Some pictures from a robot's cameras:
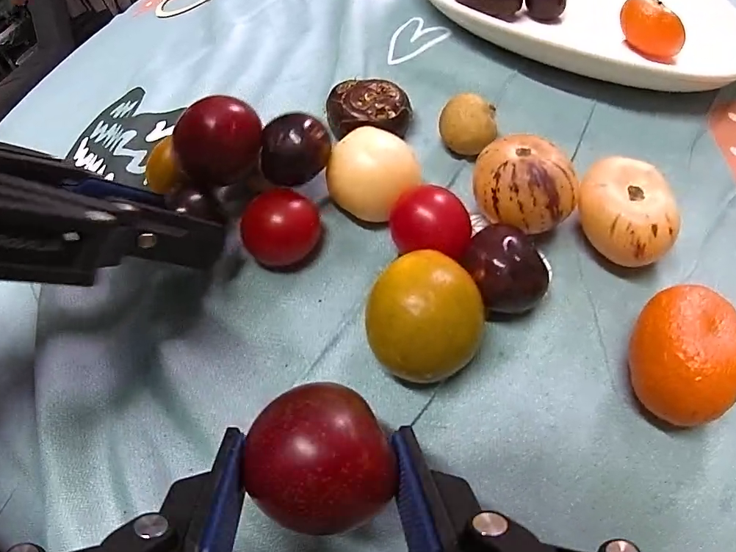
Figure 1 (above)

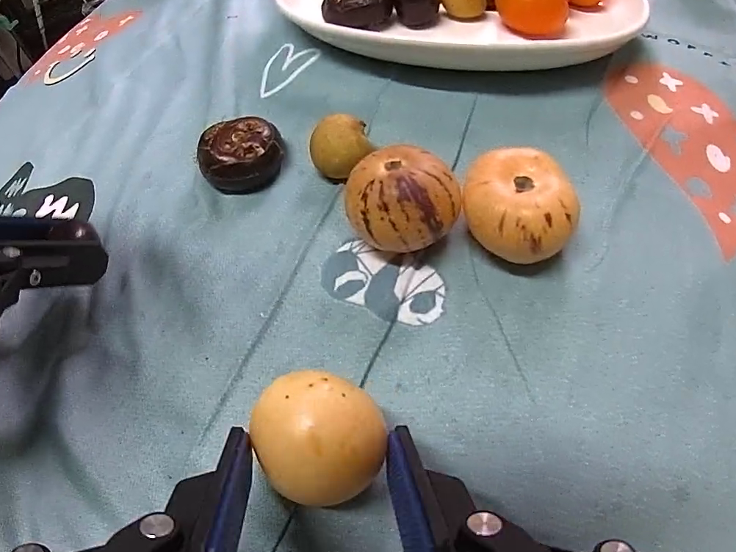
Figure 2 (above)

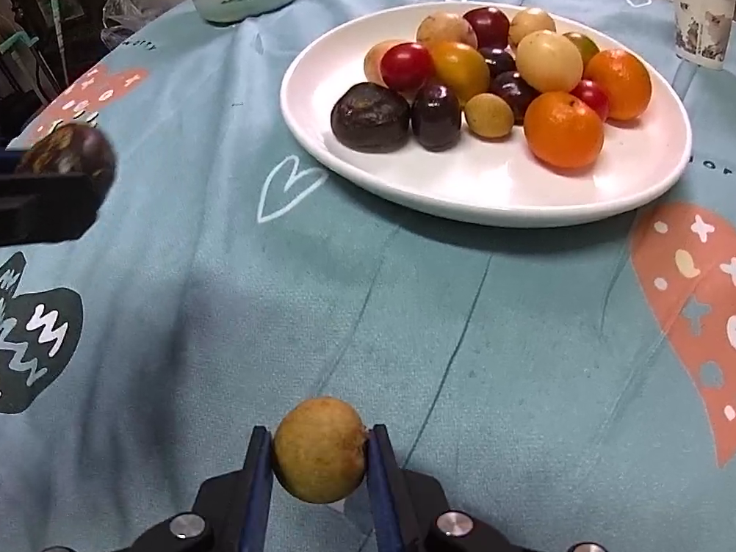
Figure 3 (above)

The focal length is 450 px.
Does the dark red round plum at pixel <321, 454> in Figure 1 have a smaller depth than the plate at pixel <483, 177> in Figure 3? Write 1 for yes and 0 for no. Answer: 1
